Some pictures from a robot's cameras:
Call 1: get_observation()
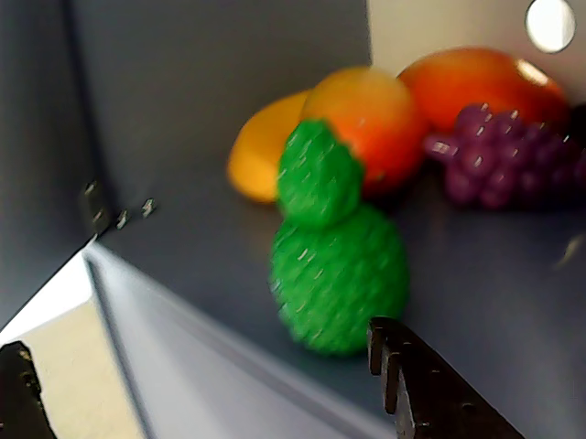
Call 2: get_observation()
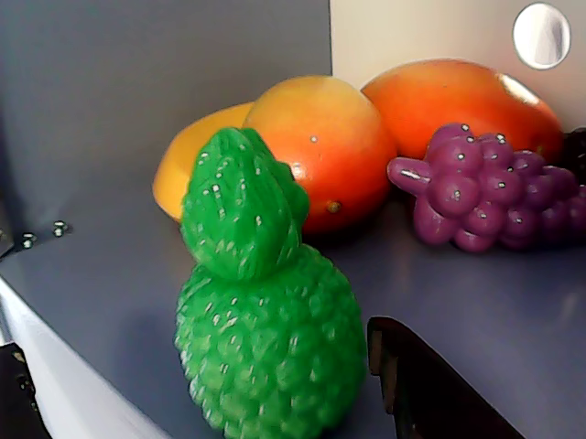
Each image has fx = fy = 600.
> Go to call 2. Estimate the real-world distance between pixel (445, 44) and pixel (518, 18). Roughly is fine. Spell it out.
Thirty-eight millimetres.
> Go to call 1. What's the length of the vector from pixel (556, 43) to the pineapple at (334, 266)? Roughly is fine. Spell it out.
Two hundred millimetres.
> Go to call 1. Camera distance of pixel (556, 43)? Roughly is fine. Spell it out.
Two hundred ninety-nine millimetres.
